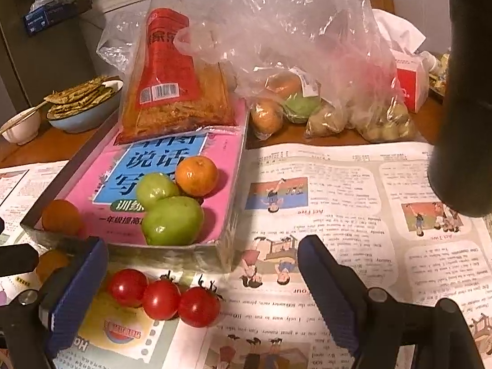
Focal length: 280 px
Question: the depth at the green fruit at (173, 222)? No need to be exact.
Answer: Approximately 21 cm.

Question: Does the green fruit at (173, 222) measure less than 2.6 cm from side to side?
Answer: No.

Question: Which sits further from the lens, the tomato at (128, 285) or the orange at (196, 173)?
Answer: That would be the orange.

